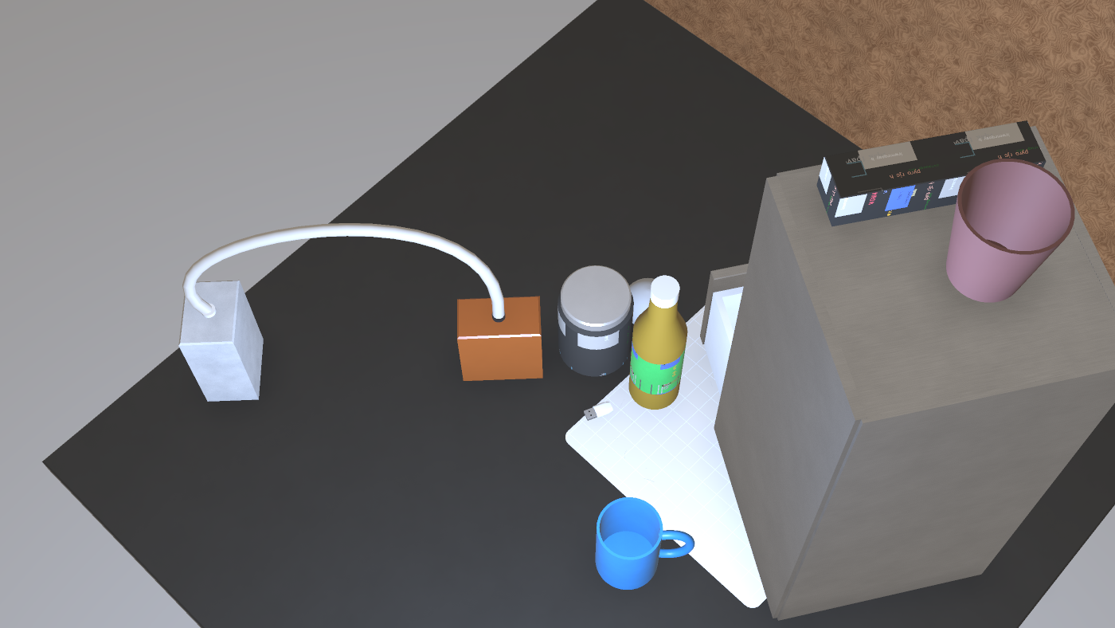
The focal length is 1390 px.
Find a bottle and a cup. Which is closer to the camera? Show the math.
Bottle: at (658, 347), depth ≈ 150.7 cm
Cup: at (1008, 221), depth ≈ 112.2 cm
Compare the depths: 112.2 < 150.7
Closer: cup
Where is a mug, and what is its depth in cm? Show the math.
Position in the image: (633, 538)
Opposite edges: (608, 503), (656, 570)
Span in pixels = √((656 − 608)² + (570 − 503)²) = 82 px
True span ≈ 8.7 cm
Distance = focal length × true span / span in pixels = 1390 × 8.7 / 82 = 147.5 cm
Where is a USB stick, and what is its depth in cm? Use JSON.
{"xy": [598, 410], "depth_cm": 162.3}
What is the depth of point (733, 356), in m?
1.446
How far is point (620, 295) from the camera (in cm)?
156.8
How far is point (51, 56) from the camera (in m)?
3.011
